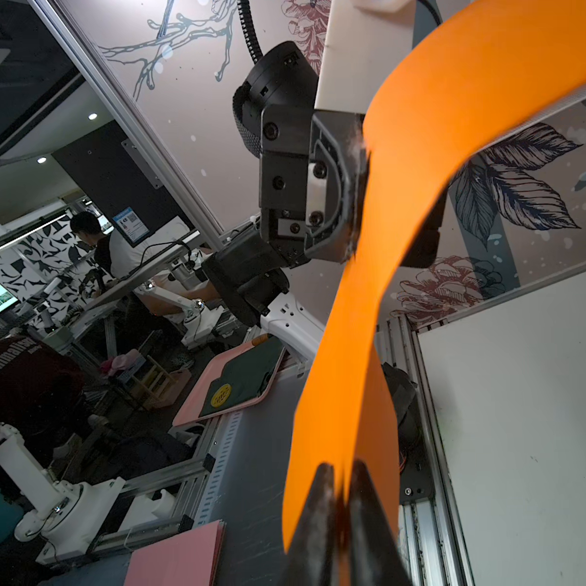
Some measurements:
What's the left-right separation from the fingertips to the narrower orange sheet at (512, 53) in millimeters? Roughly is fine.
Answer:
right: 34mm
Compute the depth of the narrower orange sheet at (512, 53) in camera coordinates. Use millimeters. Roughly is fine.
Answer:
65mm
In the wrist camera's image, what's the vertical gap between the narrower orange sheet at (512, 53) and the gripper's pointing direction in millimeters? Roughly is fine.
Answer:
up: 98mm
